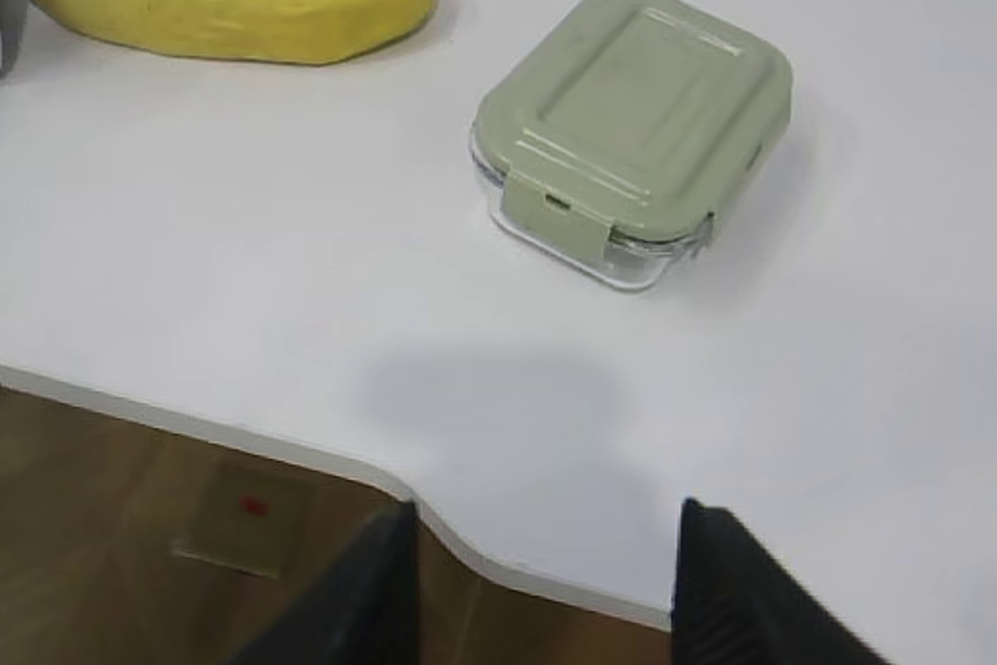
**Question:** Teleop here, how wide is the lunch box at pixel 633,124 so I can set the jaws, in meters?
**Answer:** About 0.108 m across.

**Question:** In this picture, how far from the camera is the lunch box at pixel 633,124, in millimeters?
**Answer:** 384 mm, roughly.

